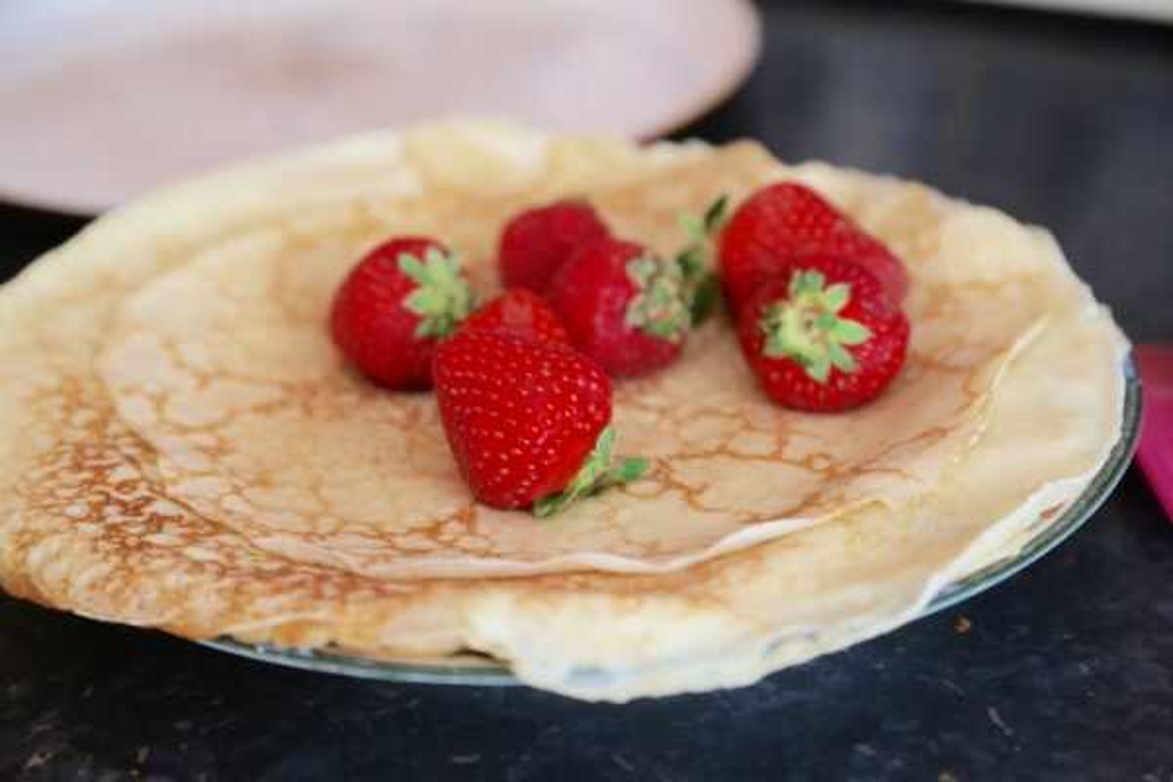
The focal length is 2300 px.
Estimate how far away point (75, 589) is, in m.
0.42
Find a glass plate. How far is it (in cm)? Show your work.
Position in the image: (937, 603)
Endpoints: (202, 642), (1125, 470)
Apparent size = sqrt((1125 - 202)**2 + (642 - 470)**2) = 939 px
Physical size ~ 16.9 cm
Depth = focal length * physical size / apparent size = 2300 * 16.9 / 939 = 41.4 cm
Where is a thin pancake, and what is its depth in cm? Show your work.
Position in the image: (696, 417)
Endpoints: (126, 417), (1033, 331)
Apparent size = sqrt((1033 - 126)**2 + (417 - 331)**2) = 911 px
Physical size ~ 18.8 cm
Depth = focal length * physical size / apparent size = 2300 * 18.8 / 911 = 47.5 cm
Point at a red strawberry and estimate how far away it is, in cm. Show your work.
Position in the image: (526, 421)
Endpoints: (440, 347), (605, 485)
Apparent size = sqrt((605 - 440)**2 + (485 - 347)**2) = 215 px
Physical size ~ 4.1 cm
Depth = focal length * physical size / apparent size = 2300 * 4.1 / 215 = 43.9 cm
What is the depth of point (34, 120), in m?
0.68
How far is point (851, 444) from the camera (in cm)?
46.3
